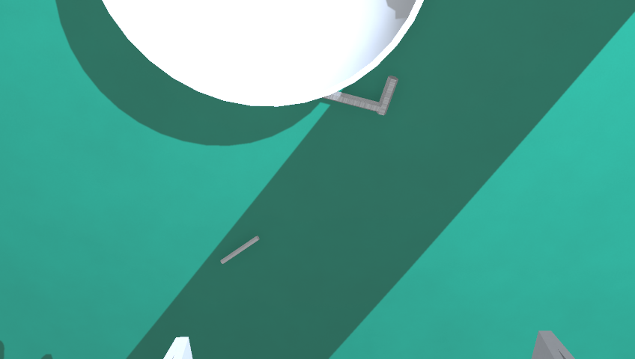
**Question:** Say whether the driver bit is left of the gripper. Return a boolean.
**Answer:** true

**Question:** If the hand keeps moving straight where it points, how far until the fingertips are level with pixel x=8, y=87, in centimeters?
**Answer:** around 20 centimetres

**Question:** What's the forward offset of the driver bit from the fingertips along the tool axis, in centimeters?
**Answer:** around 20 centimetres

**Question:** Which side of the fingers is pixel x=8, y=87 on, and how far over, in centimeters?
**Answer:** 18 centimetres left

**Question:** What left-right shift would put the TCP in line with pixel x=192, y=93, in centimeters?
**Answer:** 8 centimetres left

